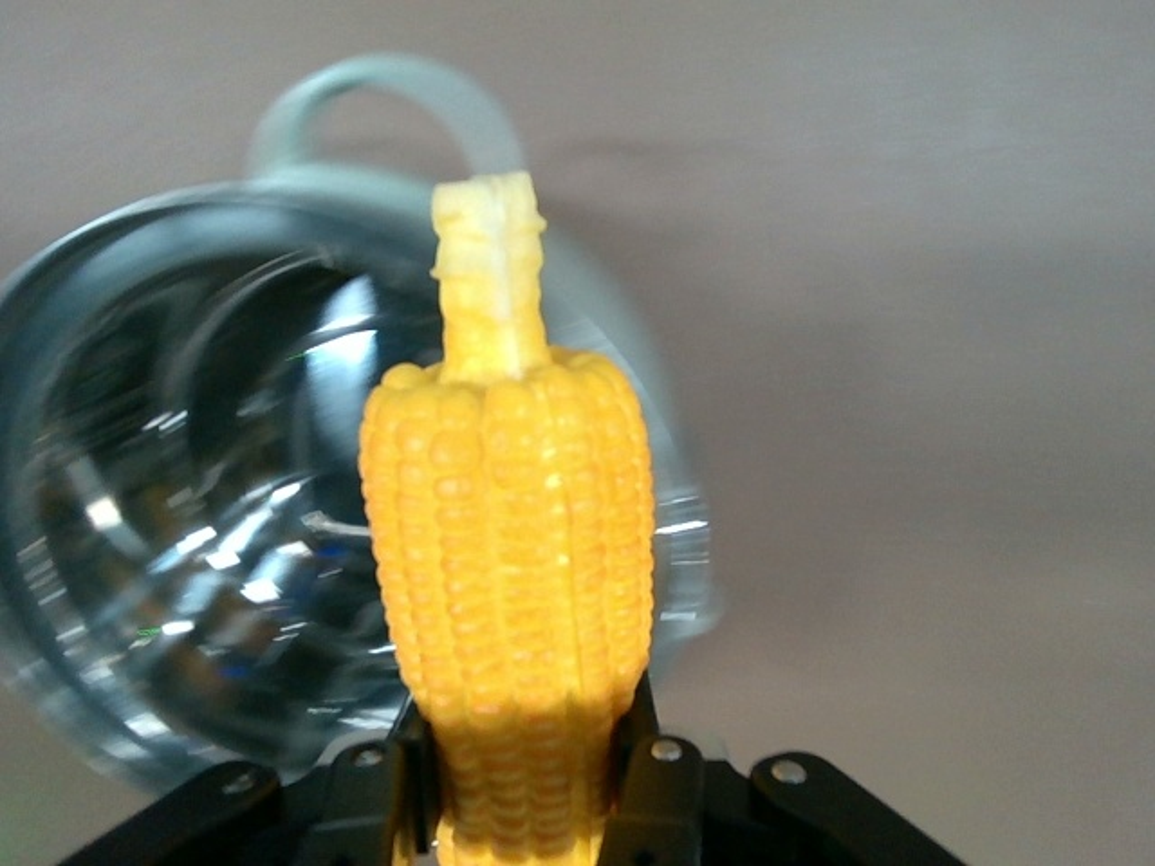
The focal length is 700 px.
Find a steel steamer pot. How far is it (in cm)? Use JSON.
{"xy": [199, 343], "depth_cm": 28.4}
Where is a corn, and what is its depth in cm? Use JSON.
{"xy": [508, 482], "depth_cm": 11.0}
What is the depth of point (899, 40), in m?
0.28
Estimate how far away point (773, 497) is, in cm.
34.8
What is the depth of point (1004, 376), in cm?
32.2
